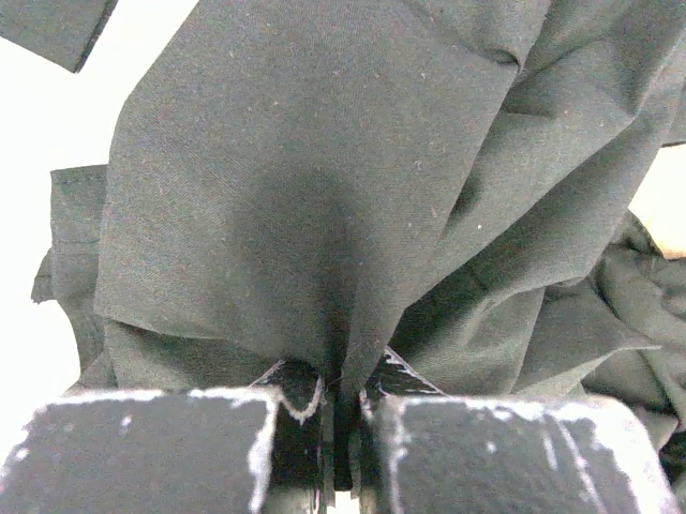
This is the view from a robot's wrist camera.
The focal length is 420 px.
Which is farther from the spot the photo was taken from, the surface at (219, 298) or the surface at (671, 273)? Use a full sentence.
=> Between the surface at (219, 298) and the surface at (671, 273), the one lying at greater depth is the surface at (671, 273).
Which is farther from the spot the photo was taken from, the surface at (282, 163) or the surface at (210, 434)? Use a full sentence.
=> Between the surface at (282, 163) and the surface at (210, 434), the one lying at greater depth is the surface at (282, 163).
Quick sanity check: the shirt @ (323, 193) more than 2 inches out from the camera? Answer yes or no.
=> Yes.
